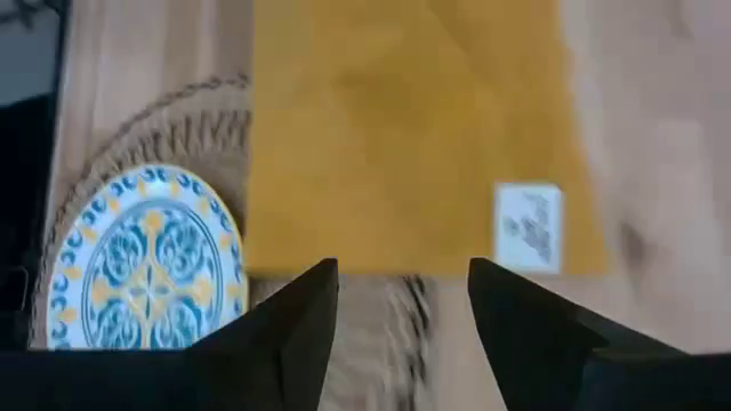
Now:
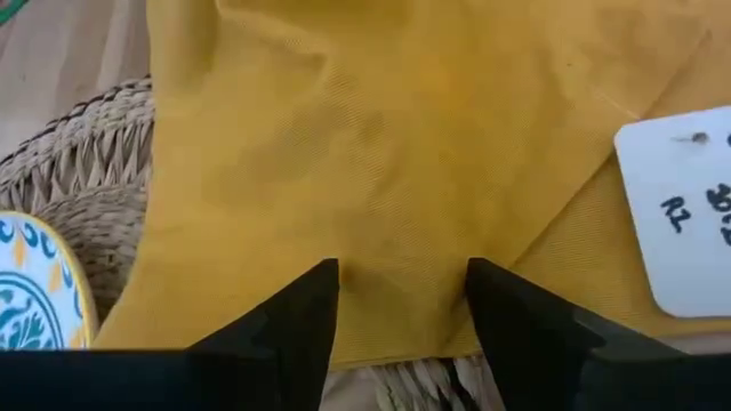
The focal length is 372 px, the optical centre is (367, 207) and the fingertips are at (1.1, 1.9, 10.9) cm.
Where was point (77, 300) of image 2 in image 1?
[223, 221]
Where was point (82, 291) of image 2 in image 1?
[227, 215]
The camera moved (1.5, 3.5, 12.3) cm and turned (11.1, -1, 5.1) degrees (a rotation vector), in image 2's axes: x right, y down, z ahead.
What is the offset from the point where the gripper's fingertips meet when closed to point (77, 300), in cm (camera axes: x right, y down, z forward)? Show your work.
In image 1: (223, 221)
Lens distortion: small
With the camera's turn undone = (223, 221) rotated by (-11.1, 1, -5.1) degrees = (231, 307)
Parallax in x = 231 − 77 = 154 px
Pixels from centre = 231 − 367 = -136 px
Depth = (focal length × move right − pixels from centre × move ahead) ÷ parallax = (372 × 1.5 − (-136) × 12.3) ÷ 154 = (558 − (-1672.8)) ÷ 154 = 2230.8 ÷ 154 = 14.5 cm
Right of the camera ≈ -11.5 cm
Down from the camera ≈ 3.7 cm
From the fingertips = (right, down, depth) − fingertips = (-11.5, 3.7, 14.5) − (1.1, 1.9, 10.9) = (-12.6, 1.8, 3.6) cm
Between the fingers? no
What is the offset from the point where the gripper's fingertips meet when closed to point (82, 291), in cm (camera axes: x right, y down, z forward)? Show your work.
In image 1: (227, 215)
Lens distortion: small
With the camera's turn undone = (227, 215) rotated by (-11.1, 1, -5.1) degrees = (235, 300)
Parallax in x = 235 − 82 = 153 px
Pixels from centre = 235 − 367 = -132 px
Depth = (focal length × move right − pixels from centre × move ahead) ÷ parallax = (372 × 1.5 − (-132) × 12.3) ÷ 153 = (558 − (-1623.6)) ÷ 153 = 2181.6 ÷ 153 = 14.3 cm
Right of the camera ≈ -11.1 cm
Down from the camera ≈ 3.3 cm
From the fingertips = (right, down, depth) − fingertips = (-11.1, 3.3, 14.3) − (1.1, 1.9, 10.9) = (-12.2, 1.4, 3.4) cm
Between the fingers? no
